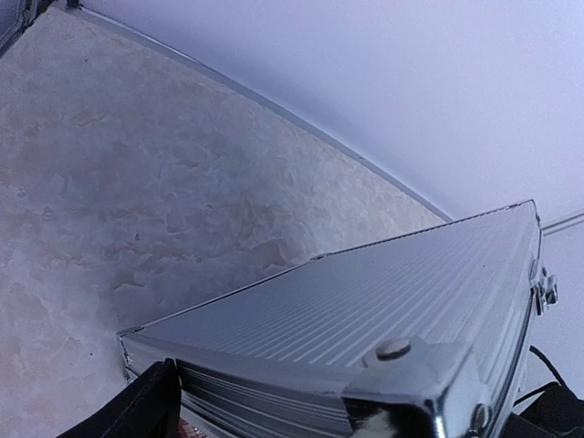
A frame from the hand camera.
Which sits further from the lens, the surface at (33, 72) or the surface at (567, 169)? The surface at (567, 169) is further.
In this image, which is closer: the surface at (276, 56) or the surface at (172, 412)? The surface at (172, 412) is nearer the lens.
Given the surface at (47, 116) and the surface at (169, 78), return the one closer to the camera. The surface at (47, 116) is closer to the camera.
Depth of the surface at (153, 38) from the viewer? Roughly is fine. Roughly 32 cm.
